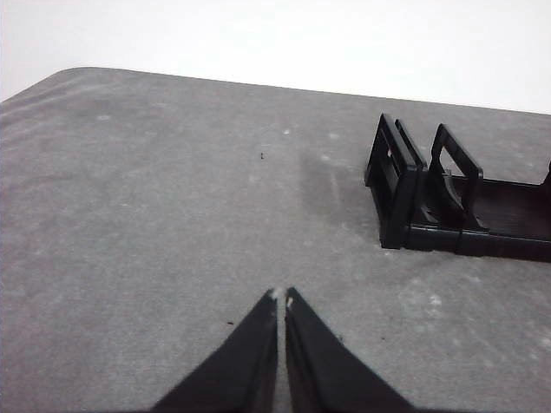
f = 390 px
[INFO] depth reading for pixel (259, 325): 9.7 centimeters
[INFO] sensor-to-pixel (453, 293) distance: 29.8 centimeters
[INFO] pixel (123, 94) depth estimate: 60.0 centimeters
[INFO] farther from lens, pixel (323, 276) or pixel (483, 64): pixel (483, 64)
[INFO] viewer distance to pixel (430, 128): 59.6 centimeters
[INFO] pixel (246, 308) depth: 26.8 centimeters
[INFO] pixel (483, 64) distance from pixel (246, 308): 63.0 centimeters
